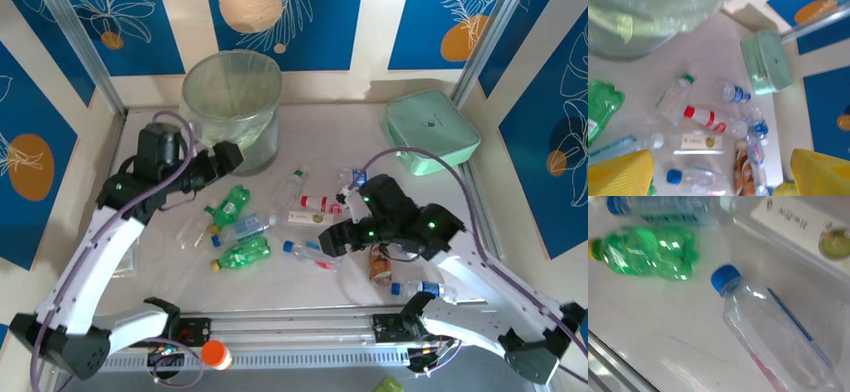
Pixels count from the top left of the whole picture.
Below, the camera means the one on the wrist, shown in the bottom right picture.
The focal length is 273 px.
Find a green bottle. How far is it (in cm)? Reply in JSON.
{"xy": [646, 250], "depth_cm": 31.1}
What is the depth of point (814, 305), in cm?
27.4
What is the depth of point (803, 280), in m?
0.281
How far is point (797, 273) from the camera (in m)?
0.285
